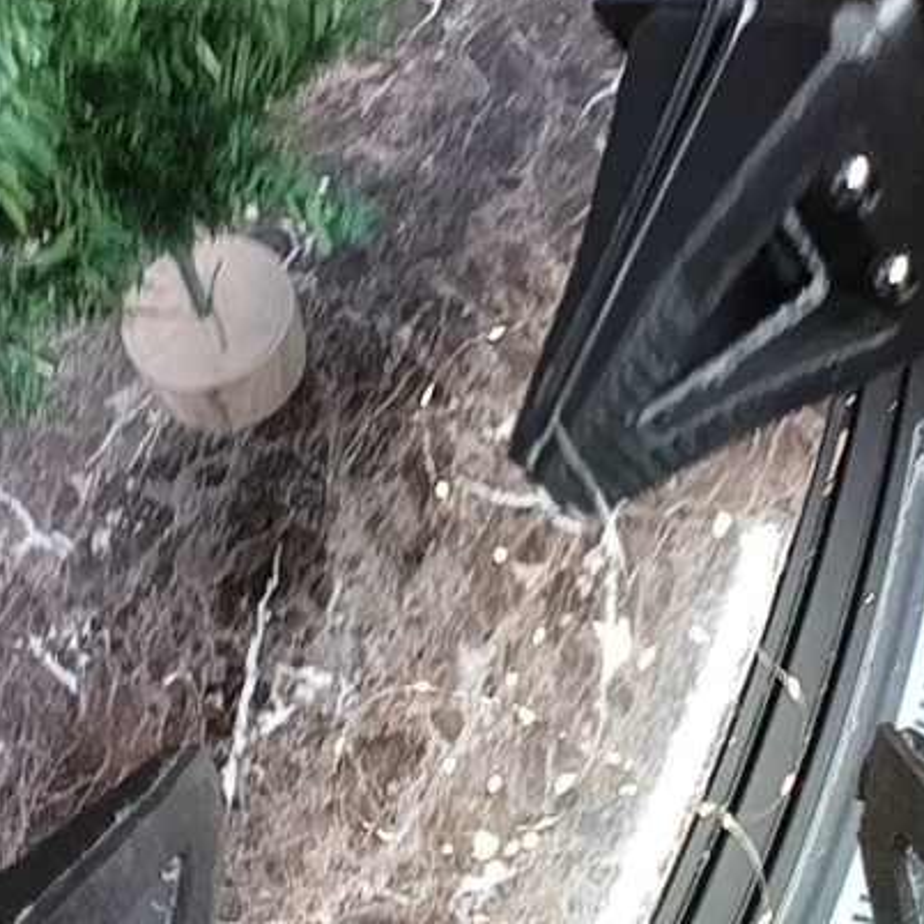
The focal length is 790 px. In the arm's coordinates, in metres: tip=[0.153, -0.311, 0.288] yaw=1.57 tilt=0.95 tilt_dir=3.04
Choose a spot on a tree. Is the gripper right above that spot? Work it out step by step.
Tree: pixel (77, 26)
Going straight down, the gripper lands at: (462, 789)
Offset right in the image ~ -0.112 m
Offset up in the image ~ 0.155 m
Image right, in the arm's axes = (cos(yaw), sin(yaw)) = (cos(1.57), sin(1.57)) = (0.001, 1.000)
Image up, in the arm's axes = (-sin(yaw), cos(yaw)) = (-1.000, 0.001)
Move = offset right * image right + offset up * image up = -0.112 * (0.001, 1.000) + 0.155 * (-1.000, 0.001) = (-0.155, -0.112) m
New position = tip + move = (0.153, -0.311) + (-0.155, -0.112) = (-0.002, -0.423) m
Length of the move = sqrt((-0.155)**2 + (-0.112)**2) = 0.191 m
Lined up (within 0.02 m)? 0.191 >= 0.02, so no
